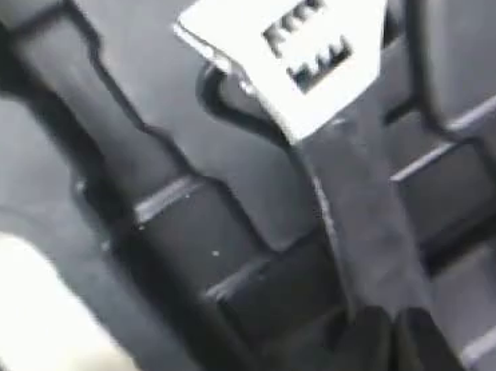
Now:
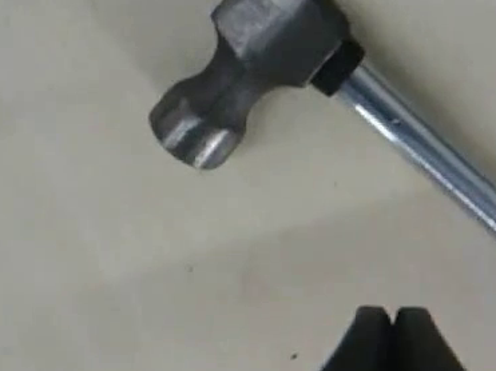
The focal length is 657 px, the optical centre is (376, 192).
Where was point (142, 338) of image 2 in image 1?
out of view
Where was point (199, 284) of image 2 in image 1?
out of view
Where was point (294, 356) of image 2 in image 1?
out of view
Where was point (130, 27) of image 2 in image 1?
out of view
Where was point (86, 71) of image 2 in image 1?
out of view
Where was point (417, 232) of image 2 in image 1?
out of view
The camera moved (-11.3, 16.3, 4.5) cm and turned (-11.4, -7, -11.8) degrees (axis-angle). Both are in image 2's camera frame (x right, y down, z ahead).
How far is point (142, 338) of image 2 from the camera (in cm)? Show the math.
In image 1: out of view, so can't triangulate
Estimated depth ≈ 21.7 cm
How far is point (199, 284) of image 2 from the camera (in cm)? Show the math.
In image 1: out of view, so can't triangulate
Estimated depth ≈ 20.9 cm
